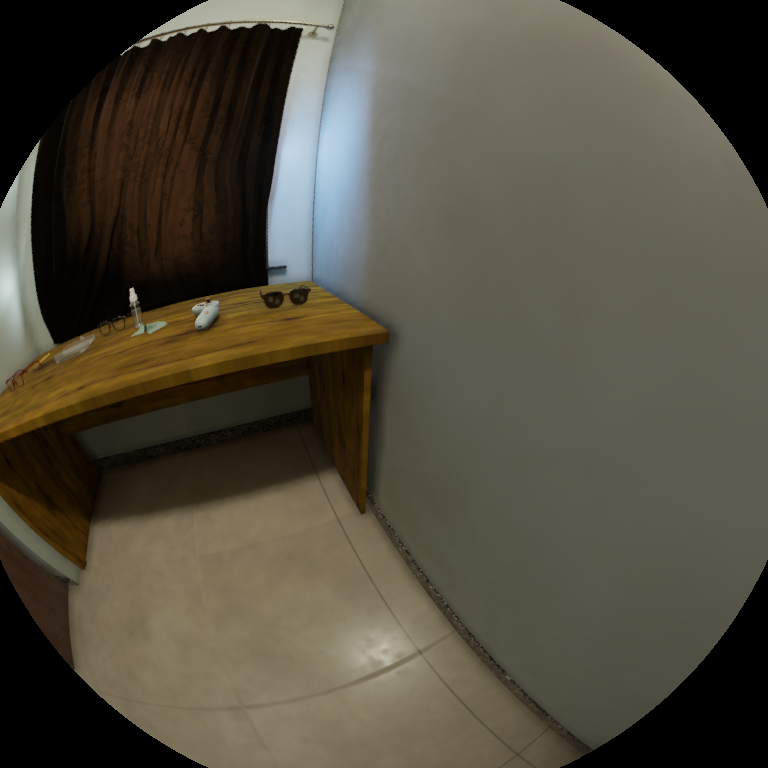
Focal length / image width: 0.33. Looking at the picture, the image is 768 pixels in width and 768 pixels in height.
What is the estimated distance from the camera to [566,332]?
217 millimetres

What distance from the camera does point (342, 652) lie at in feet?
1.48

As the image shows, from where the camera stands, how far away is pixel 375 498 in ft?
2.89

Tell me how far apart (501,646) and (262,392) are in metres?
1.35

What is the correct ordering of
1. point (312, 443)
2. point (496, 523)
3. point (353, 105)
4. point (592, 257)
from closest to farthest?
1. point (592, 257)
2. point (496, 523)
3. point (353, 105)
4. point (312, 443)

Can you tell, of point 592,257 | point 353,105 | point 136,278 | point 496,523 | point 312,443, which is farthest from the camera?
point 312,443

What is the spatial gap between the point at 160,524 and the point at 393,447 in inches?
42.24

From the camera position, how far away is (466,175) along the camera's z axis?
0.26 m

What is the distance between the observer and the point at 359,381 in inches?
23.63

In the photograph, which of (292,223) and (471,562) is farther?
(292,223)

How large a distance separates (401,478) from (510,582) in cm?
38.6

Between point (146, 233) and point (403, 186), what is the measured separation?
90.9 centimetres

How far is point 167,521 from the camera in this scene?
2.270 feet

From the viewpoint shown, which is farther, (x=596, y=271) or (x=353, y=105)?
(x=353, y=105)

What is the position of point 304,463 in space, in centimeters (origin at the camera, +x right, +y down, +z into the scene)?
(-37.0, 37.0, 110.7)

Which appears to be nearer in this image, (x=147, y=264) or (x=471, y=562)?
(x=471, y=562)

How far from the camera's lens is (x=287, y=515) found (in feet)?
2.85

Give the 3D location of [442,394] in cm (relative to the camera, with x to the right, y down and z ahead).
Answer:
(10.1, 1.8, 43.0)

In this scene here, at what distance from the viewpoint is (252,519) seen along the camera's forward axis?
82.0 centimetres

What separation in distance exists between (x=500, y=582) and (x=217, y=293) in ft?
4.05

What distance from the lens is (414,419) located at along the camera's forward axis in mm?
528

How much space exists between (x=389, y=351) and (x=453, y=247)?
0.28 meters

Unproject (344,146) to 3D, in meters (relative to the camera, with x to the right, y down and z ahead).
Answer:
(-0.117, -0.702, 0.513)
